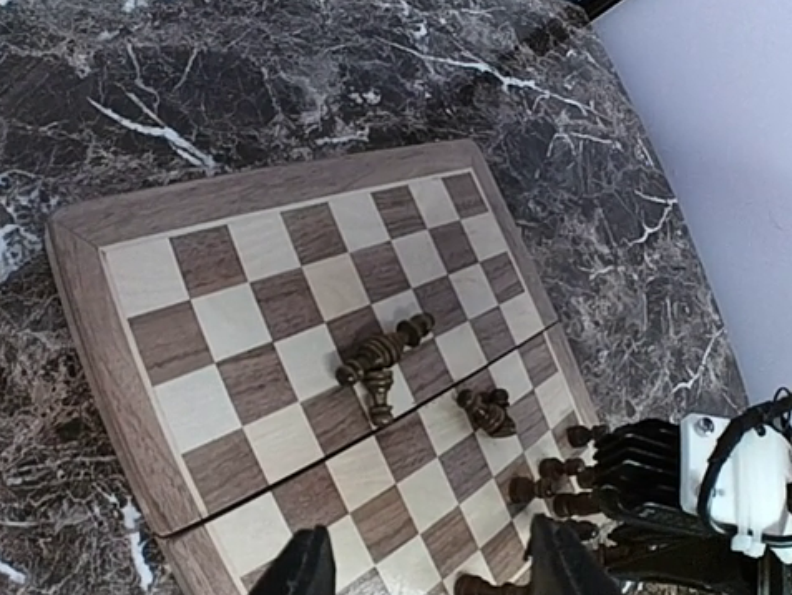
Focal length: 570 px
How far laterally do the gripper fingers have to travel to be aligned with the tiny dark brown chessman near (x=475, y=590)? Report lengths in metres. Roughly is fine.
right by 0.03 m
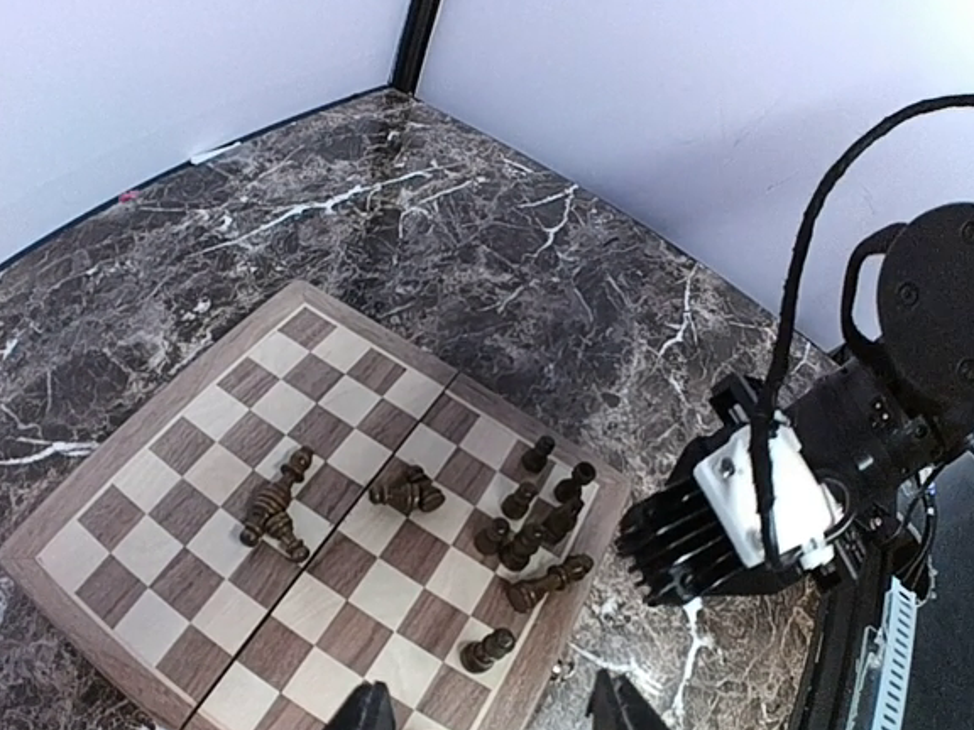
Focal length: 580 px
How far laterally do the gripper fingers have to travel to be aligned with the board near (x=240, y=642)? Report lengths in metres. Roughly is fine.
left by 0.12 m
